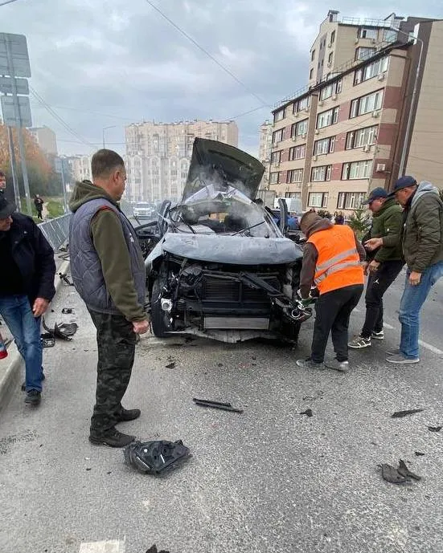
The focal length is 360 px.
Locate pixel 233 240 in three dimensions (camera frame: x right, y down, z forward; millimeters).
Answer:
(134, -402, 3971)

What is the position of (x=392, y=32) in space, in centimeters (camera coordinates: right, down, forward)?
(1692, -2415, 3531)

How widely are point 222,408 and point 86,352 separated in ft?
6.45

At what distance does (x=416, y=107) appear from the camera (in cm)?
2666

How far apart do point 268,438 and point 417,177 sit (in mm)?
29899

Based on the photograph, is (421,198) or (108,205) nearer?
(108,205)

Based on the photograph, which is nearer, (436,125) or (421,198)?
(421,198)

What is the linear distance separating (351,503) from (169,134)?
64.5 meters

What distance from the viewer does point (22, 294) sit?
9.67 feet

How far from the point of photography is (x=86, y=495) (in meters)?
2.13

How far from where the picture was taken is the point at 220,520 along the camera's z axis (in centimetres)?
199

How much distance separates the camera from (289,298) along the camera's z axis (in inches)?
152

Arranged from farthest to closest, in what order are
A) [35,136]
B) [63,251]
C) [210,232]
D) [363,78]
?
[363,78] → [35,136] → [63,251] → [210,232]

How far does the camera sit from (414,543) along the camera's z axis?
6.16 ft

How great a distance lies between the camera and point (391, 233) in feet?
13.6

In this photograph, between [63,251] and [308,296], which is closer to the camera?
[308,296]

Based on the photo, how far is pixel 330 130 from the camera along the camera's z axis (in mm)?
35250

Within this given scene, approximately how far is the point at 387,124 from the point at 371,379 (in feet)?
97.0

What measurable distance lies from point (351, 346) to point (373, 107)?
30.4 meters

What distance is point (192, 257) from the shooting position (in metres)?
3.83

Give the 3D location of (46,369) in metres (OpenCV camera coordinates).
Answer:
(-1.83, 0.97, 3.73)

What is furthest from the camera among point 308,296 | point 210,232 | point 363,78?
point 363,78

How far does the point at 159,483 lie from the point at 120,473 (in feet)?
0.93
